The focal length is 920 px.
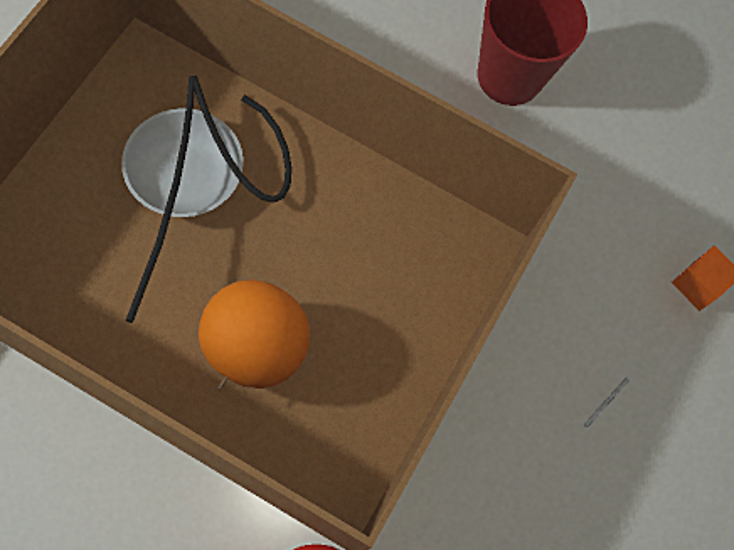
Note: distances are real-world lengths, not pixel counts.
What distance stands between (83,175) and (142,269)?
0.097 m

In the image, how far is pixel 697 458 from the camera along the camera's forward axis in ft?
2.384

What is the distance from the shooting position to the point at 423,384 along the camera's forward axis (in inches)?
28.46

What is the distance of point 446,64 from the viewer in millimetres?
825

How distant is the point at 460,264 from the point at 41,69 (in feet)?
1.195

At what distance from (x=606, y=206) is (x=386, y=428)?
274 millimetres

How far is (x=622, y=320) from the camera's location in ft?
2.492

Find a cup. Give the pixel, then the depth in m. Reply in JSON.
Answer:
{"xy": [531, 31], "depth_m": 0.808}

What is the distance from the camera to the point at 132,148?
745mm

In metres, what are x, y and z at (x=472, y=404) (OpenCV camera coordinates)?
(0.083, 0.102, 0.724)

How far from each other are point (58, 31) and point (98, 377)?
28.7 centimetres

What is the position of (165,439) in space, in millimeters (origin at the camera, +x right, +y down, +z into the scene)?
(-150, 123, 683)

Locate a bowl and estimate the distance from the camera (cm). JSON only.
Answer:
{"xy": [201, 165], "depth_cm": 76.3}

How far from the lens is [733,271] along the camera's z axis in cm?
74.7

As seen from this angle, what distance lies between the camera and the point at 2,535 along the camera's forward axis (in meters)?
0.660

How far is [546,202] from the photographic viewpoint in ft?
2.334
